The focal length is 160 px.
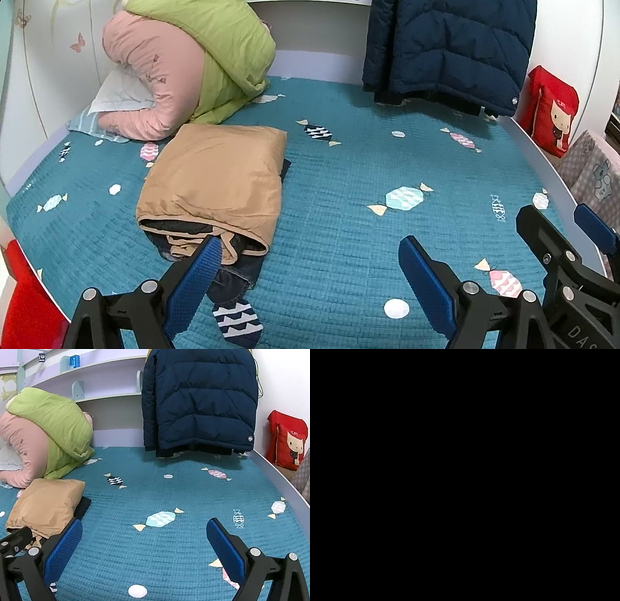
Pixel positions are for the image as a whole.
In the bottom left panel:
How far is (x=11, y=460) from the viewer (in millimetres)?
607

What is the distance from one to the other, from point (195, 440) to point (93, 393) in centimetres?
76.4

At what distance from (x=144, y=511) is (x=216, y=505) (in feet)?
0.880

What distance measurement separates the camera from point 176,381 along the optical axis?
596 millimetres

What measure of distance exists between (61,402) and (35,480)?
50.9 centimetres

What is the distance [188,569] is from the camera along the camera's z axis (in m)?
0.335

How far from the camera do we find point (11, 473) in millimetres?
603

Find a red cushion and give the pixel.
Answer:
[289, 440]

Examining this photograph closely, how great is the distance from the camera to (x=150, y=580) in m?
0.311

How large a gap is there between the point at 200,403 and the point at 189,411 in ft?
0.200

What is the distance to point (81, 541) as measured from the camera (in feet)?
1.338

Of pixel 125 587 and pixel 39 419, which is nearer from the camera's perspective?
pixel 125 587

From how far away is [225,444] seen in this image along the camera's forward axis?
2.247ft

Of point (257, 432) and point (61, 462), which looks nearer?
point (61, 462)

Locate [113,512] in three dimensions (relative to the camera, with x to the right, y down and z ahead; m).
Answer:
(-0.146, 0.132, 0.530)

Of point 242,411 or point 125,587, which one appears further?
point 242,411

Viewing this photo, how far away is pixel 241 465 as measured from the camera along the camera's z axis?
0.826 m

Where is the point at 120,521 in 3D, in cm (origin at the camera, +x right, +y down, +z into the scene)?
(-11.3, 15.4, 48.8)
